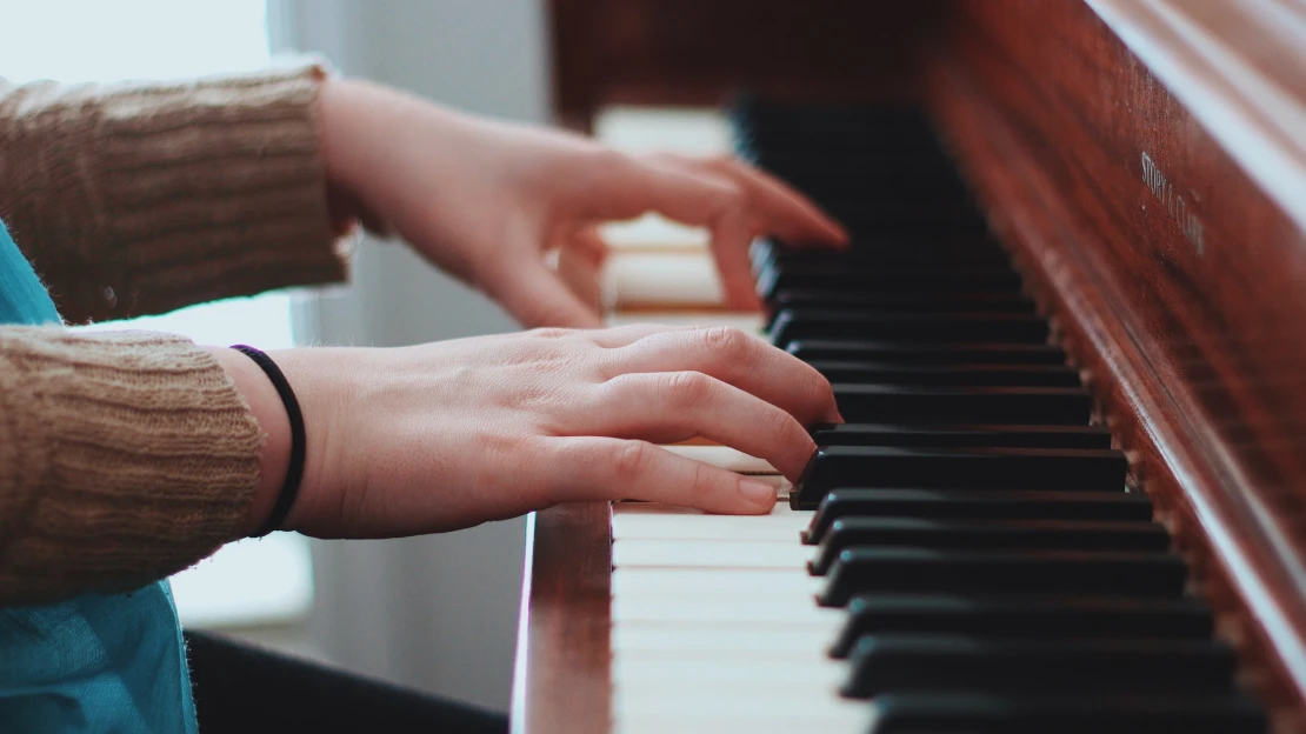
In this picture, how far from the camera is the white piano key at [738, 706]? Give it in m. 0.443m.
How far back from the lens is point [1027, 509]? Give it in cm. 50.9cm.
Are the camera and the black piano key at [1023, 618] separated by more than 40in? No.
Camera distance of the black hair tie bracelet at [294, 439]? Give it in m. 0.516m.
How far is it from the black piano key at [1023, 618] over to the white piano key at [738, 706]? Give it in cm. 7.4cm.
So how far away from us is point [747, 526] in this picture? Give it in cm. 52.4cm.
